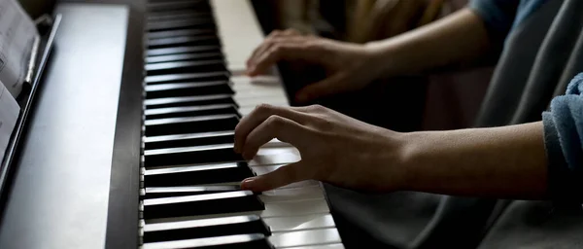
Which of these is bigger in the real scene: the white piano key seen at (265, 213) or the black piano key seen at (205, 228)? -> the white piano key
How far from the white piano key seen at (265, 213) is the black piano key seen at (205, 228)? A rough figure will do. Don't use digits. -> five centimetres
